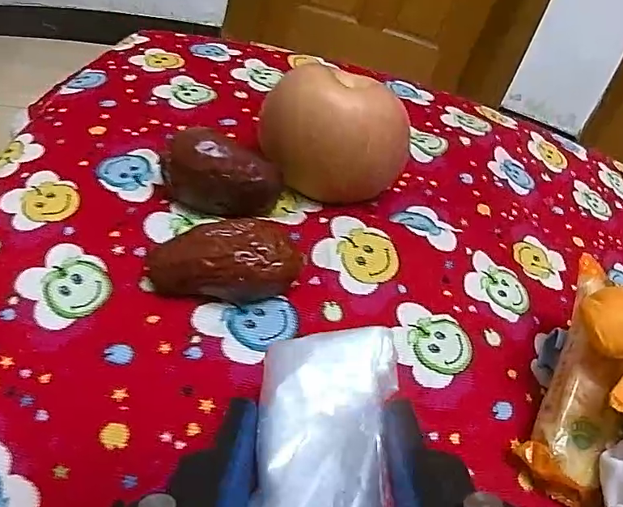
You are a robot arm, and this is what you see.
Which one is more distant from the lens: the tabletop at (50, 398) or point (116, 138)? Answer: point (116, 138)
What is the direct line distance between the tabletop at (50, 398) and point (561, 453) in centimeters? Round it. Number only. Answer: 18
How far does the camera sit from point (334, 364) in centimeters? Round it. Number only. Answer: 12
